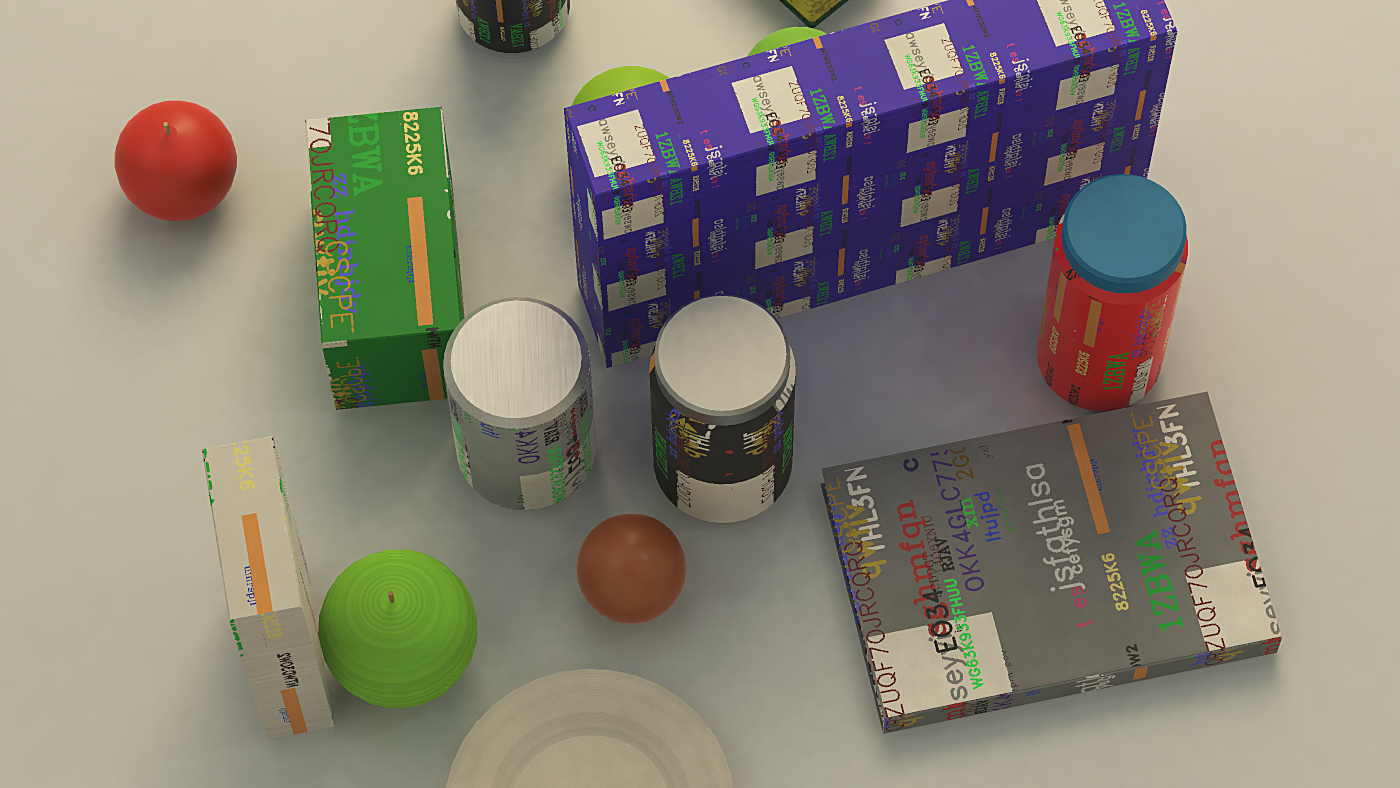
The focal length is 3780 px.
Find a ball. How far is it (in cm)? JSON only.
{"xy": [631, 568], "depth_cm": 191.4}
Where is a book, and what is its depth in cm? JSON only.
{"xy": [1048, 562], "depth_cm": 195.1}
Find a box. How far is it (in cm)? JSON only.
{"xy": [267, 587], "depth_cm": 179.5}
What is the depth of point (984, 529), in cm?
195.9
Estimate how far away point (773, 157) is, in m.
1.871
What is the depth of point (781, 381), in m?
1.872
